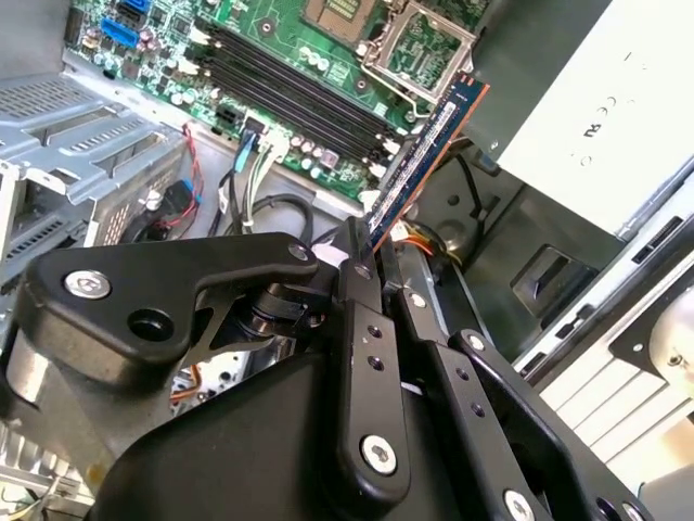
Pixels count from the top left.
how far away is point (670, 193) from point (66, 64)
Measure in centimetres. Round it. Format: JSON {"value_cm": 39}
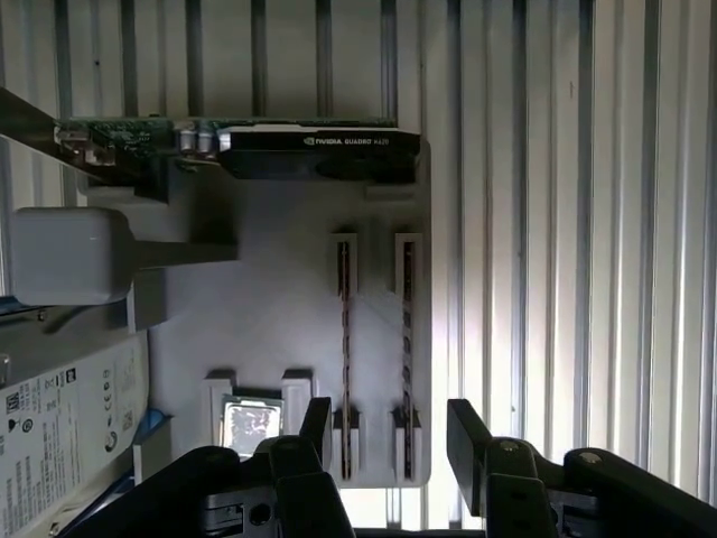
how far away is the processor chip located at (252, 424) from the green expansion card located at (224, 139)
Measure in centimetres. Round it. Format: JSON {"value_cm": 16}
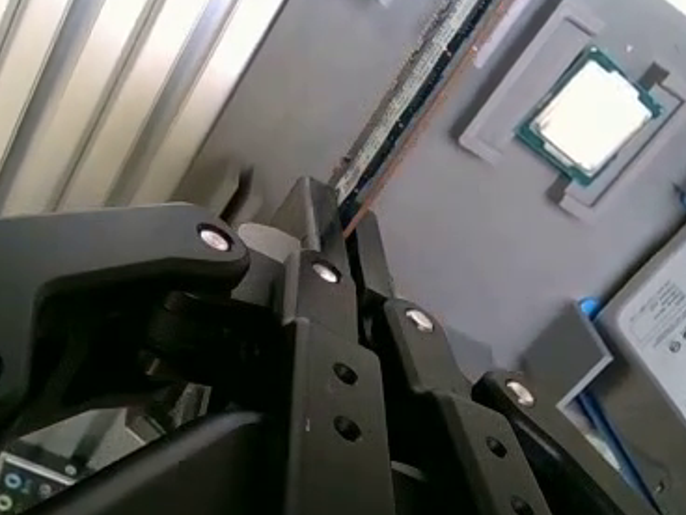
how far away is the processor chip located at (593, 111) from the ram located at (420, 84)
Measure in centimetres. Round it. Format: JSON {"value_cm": 14}
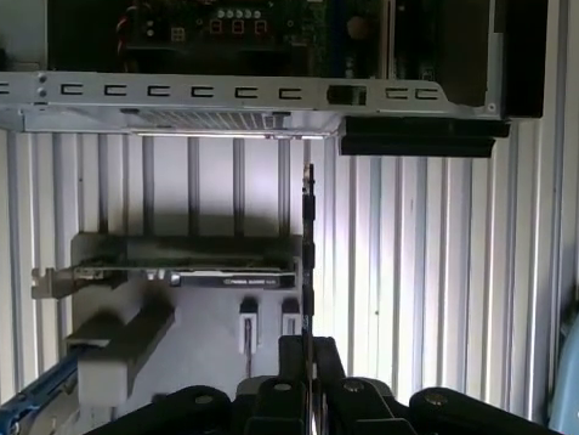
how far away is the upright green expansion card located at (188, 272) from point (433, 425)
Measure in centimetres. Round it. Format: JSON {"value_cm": 25}
